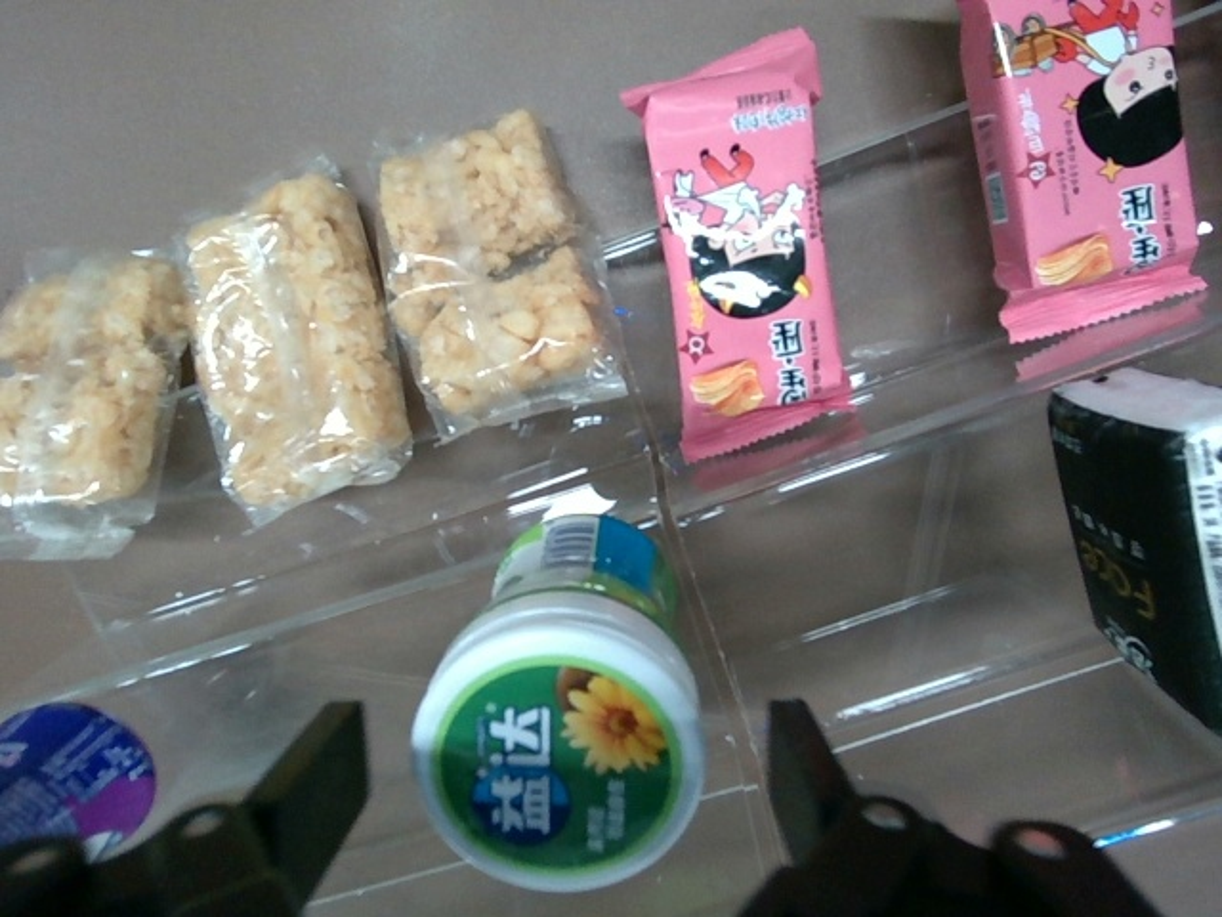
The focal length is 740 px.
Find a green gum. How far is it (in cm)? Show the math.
Location: (558, 736)
Opposite edges: (411, 731), (694, 680)
Span in the image = sqrt((694 - 411)**2 + (731 - 680)**2) = 288 px
Physical span ~ 5.3 cm
Distance = focal length * physical span / span in the image = 740 * 5.3 / 288 = 13.6 cm
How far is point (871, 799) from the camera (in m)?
0.101
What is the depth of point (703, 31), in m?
0.265
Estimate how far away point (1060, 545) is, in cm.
29.4
